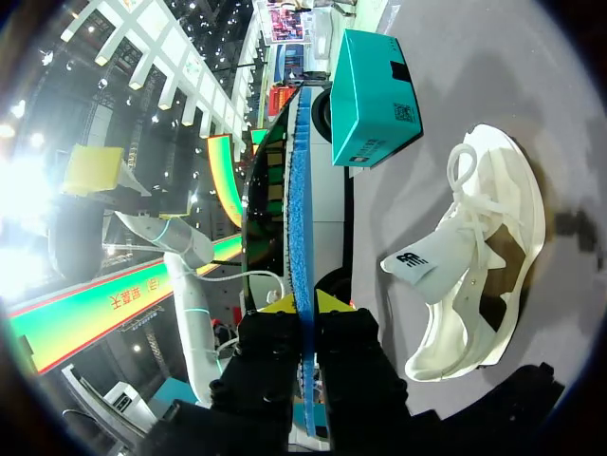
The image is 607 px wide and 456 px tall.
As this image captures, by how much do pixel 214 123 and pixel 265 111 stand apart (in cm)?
195.3

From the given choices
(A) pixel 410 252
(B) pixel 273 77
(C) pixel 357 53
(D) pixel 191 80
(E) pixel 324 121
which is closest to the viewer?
(A) pixel 410 252

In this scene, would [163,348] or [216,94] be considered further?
[216,94]

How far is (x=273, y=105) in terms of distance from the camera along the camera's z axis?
5888mm

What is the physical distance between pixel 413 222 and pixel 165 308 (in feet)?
21.67

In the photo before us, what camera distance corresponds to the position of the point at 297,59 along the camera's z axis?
18.478 feet

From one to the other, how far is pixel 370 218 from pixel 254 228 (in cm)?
222.3

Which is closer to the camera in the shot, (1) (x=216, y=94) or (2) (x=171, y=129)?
(2) (x=171, y=129)

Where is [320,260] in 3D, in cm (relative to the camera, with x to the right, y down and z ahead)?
(16.2, 56.3, 265.7)

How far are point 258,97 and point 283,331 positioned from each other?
8.20 m

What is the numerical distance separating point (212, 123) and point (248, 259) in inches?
241.32

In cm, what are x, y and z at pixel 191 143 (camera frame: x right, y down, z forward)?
(-396.5, -253.1, 567.9)

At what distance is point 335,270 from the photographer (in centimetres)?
266.5

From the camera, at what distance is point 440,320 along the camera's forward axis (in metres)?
0.17

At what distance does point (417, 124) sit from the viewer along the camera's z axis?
331 mm

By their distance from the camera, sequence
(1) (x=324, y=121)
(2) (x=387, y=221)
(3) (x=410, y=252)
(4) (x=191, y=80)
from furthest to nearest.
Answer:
1. (4) (x=191, y=80)
2. (1) (x=324, y=121)
3. (2) (x=387, y=221)
4. (3) (x=410, y=252)

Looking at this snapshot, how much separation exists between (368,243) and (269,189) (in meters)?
2.19

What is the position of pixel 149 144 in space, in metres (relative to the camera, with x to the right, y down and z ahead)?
(-4.340, -2.015, 3.969)

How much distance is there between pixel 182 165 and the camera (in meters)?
5.40

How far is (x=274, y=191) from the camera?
2.74 m

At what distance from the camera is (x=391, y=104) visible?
1.078ft

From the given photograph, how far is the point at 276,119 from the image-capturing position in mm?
2645

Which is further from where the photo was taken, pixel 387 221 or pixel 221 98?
pixel 221 98
